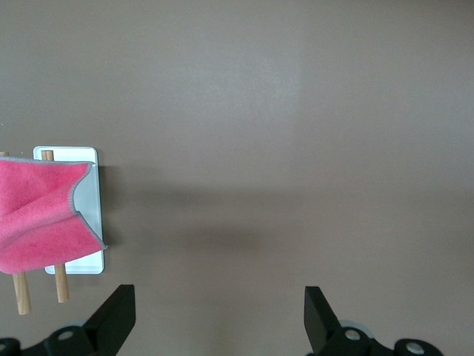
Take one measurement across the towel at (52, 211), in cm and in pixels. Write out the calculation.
Real size: about 15.4 cm
Edges: (52, 162), (52, 264)
Size in pixels = 264 - 162 = 102 px
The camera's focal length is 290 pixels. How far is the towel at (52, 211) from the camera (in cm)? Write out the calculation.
Distance from the camera = focal length * real size / size in pixels = 290 * 15.4 / 102 = 43.8 cm
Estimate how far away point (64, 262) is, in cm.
43.8
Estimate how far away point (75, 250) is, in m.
0.442
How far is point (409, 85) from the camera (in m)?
0.515
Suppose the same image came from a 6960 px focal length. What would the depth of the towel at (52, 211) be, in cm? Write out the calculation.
Distance from the camera = focal length * real size / size in pixels = 6960 * 15.4 / 102 = 1050.8 cm
